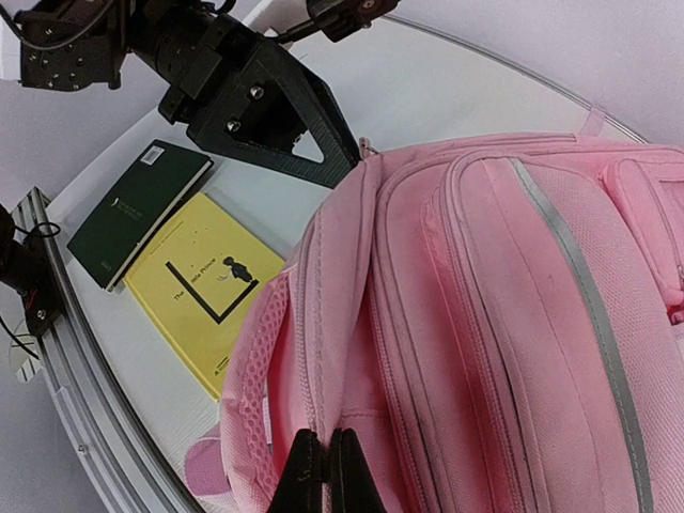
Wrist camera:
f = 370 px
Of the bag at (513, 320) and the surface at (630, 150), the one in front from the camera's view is the bag at (513, 320).
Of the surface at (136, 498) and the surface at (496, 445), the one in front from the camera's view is the surface at (496, 445).
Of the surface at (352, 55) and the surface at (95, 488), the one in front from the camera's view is the surface at (95, 488).
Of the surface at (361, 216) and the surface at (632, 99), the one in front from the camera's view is the surface at (361, 216).
